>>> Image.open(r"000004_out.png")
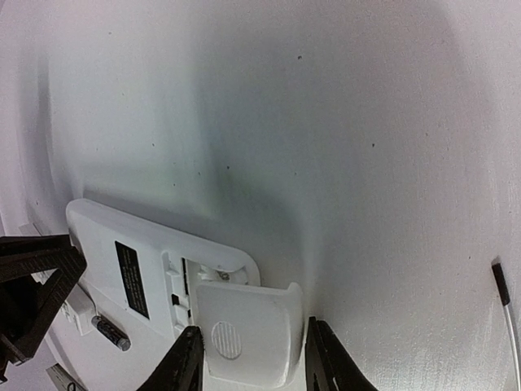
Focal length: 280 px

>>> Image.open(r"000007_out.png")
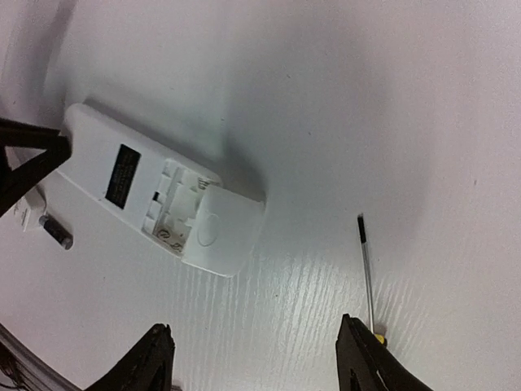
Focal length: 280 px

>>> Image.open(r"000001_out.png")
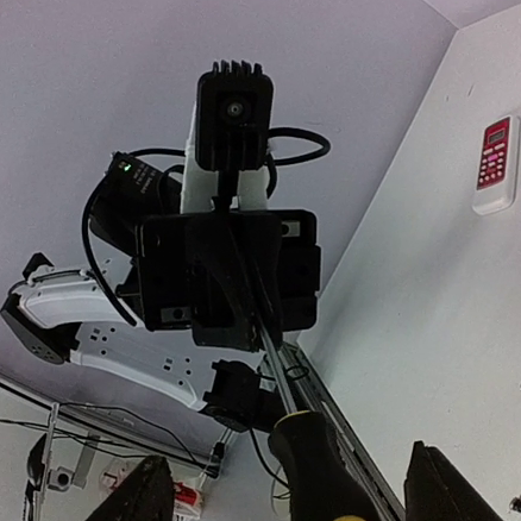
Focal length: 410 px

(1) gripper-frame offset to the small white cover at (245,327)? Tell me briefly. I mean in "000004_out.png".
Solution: Looks like 0.2 cm left, 1.2 cm up and 0.3 cm back.
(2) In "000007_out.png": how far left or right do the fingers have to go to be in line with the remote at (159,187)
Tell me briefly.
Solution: Around 5.2 cm left.
